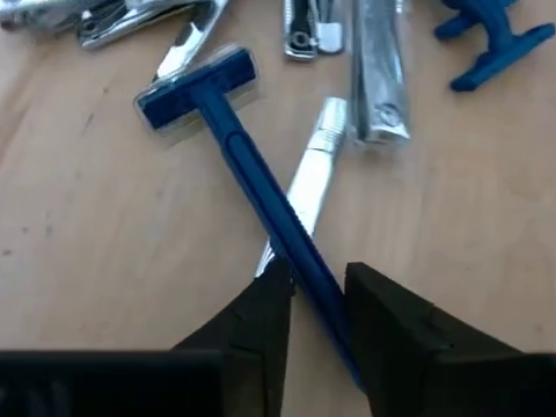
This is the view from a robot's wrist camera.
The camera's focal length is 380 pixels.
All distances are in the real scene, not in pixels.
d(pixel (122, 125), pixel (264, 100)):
0.041 m
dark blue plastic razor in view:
yes
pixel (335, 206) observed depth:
0.100 m
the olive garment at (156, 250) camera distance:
not in the image
